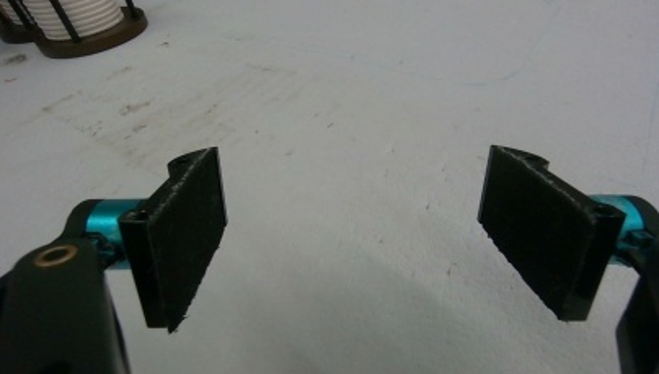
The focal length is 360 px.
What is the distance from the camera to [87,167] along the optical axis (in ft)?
0.647

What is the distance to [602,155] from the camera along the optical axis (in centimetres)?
15.6

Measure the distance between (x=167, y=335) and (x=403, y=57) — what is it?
216 mm

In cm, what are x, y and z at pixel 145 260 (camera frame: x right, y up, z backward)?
(-3.7, -1.5, -7.0)

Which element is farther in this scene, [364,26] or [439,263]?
[364,26]

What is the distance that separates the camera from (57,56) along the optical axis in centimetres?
32.6

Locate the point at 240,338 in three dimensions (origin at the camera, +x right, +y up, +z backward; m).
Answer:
(-0.029, -0.050, -0.116)

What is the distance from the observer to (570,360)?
3.99 inches

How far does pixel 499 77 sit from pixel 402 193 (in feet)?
0.369

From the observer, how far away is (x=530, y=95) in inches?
7.68

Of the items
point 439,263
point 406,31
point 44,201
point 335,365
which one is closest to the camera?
point 335,365

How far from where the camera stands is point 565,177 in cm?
15.1

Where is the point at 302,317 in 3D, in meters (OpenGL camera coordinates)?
(-0.009, -0.044, -0.119)

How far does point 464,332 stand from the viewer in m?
0.110

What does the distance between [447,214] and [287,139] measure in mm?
94

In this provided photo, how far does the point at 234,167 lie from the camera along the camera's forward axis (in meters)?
0.182

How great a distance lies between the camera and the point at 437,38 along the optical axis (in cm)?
26.0

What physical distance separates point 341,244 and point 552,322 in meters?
0.073

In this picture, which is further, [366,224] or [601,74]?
[601,74]

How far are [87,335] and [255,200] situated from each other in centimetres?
11.6

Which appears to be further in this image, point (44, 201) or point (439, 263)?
point (44, 201)

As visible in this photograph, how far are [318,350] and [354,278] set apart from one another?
28 mm

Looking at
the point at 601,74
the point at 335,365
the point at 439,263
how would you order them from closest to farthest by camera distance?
the point at 335,365 → the point at 439,263 → the point at 601,74
